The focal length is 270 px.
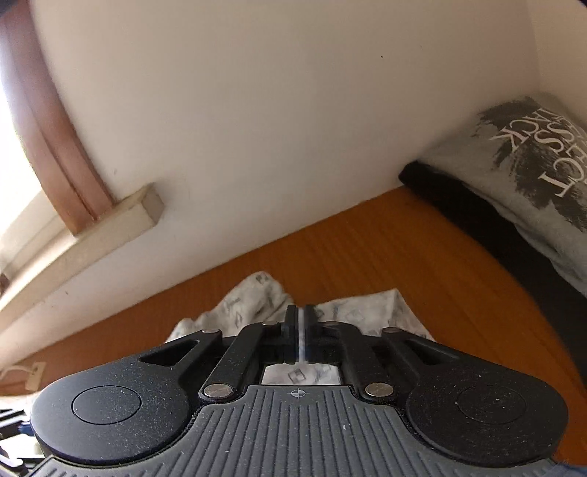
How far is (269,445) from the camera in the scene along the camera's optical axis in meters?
0.041

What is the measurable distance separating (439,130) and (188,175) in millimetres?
282

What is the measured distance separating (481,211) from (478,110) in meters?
0.174

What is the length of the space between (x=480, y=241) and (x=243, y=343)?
213 mm

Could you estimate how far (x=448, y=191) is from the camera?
0.241 meters

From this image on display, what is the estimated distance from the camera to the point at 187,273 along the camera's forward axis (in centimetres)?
29.9

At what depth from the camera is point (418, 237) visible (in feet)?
0.768

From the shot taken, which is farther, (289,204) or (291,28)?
(289,204)

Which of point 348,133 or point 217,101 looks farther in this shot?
point 348,133

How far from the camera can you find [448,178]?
24.0cm

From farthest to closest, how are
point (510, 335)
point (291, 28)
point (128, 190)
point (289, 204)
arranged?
point (289, 204) → point (128, 190) → point (291, 28) → point (510, 335)

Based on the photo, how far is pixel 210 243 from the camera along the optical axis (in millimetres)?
285

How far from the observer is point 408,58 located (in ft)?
0.728

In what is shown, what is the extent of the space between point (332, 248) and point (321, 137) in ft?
0.358

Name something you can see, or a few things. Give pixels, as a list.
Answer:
- garment (253, 301)

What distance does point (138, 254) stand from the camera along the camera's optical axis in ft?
0.872

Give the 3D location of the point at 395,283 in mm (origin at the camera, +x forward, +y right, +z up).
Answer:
(206, 73, -28)

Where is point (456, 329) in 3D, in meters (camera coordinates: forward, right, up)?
(0.157, 0.103, -0.055)
